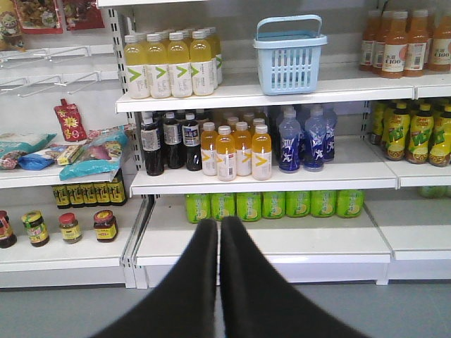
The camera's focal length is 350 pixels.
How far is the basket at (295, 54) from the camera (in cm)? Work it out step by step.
True span ≈ 17.5 cm
Opposite edges: (257, 57), (320, 53)
Span in the image = √((320 - 257)² + (57 - 53)²) = 63 px
Distance = focal length · true span / span in the image = 350 · 17.5 / 63 = 97.2 cm
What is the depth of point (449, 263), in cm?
122.2
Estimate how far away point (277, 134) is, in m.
1.127
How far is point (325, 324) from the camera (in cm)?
6.2
